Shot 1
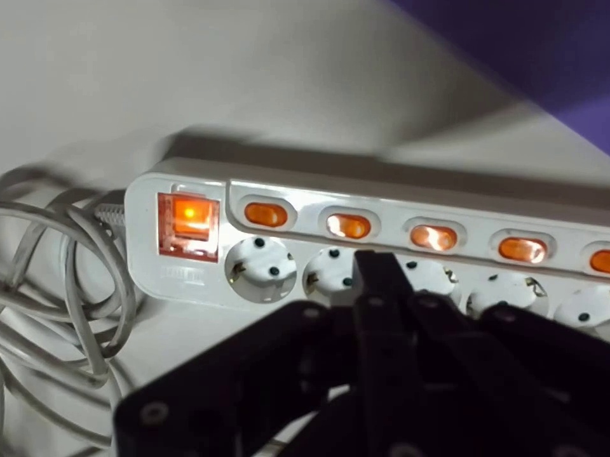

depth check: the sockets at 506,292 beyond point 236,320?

no

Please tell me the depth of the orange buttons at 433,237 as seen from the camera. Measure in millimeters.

roughly 233 millimetres

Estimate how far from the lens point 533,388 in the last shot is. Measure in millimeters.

roughly 89 millimetres

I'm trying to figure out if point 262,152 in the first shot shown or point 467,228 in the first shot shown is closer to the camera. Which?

point 467,228 in the first shot shown

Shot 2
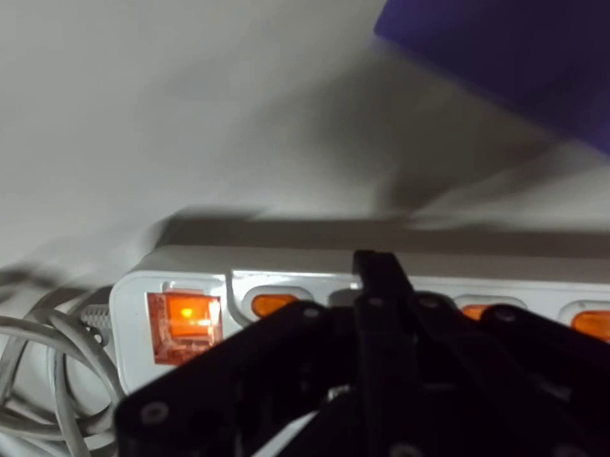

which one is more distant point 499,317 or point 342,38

point 342,38

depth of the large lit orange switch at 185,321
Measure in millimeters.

roughly 201 millimetres

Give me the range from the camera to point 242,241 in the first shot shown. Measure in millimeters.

roughly 253 millimetres

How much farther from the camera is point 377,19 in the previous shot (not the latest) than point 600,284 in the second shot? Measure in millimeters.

56 millimetres

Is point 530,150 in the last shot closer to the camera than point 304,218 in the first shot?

yes

